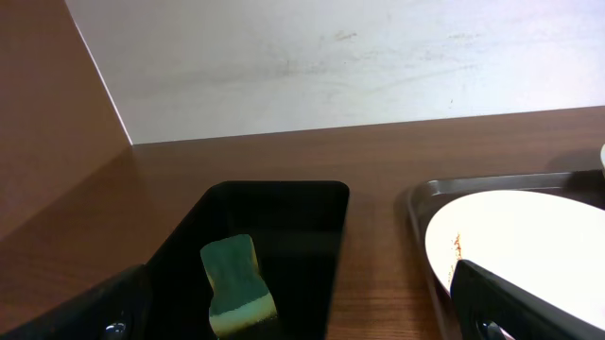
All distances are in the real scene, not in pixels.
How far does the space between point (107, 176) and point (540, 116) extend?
0.808 metres

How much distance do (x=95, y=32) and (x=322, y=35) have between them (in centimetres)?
45.8

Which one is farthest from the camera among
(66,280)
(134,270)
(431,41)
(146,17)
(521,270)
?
(146,17)

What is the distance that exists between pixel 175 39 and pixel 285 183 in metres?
0.409

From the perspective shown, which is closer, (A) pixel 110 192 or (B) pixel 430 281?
(B) pixel 430 281

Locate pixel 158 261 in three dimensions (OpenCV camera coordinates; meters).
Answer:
(-0.142, 0.088, 0.298)

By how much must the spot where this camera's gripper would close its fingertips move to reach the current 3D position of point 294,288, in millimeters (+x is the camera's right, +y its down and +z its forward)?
(-8, 83, 207)

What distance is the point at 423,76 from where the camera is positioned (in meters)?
0.552

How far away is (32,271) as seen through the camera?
0.387 meters

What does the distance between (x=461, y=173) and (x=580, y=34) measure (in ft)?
1.043

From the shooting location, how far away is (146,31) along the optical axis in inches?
23.32

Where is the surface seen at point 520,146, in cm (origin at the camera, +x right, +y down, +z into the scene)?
(32.4, -3.6, 45.5)

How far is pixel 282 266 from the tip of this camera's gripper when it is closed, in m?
0.246

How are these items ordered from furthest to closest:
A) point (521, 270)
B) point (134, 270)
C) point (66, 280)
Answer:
point (66, 280)
point (521, 270)
point (134, 270)

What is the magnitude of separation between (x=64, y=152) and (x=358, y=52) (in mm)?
576

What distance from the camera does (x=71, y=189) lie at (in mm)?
575

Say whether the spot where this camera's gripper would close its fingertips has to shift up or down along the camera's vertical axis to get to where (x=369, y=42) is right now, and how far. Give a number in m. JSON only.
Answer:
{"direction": "up", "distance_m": 0.259}

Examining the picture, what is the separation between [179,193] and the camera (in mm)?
500

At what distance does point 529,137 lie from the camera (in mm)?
474

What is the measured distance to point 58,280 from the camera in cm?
36.5

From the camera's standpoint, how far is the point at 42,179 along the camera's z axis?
0.528 metres

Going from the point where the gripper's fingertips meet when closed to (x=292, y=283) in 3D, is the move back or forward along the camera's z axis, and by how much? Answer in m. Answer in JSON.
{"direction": "forward", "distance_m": 0.212}

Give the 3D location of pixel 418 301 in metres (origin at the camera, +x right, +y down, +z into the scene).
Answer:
(0.100, 0.115, 0.267)

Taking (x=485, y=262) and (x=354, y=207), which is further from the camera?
(x=354, y=207)

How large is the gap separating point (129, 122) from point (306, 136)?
42.0cm

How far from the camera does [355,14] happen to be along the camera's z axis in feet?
1.704

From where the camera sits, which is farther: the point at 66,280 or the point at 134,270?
the point at 66,280
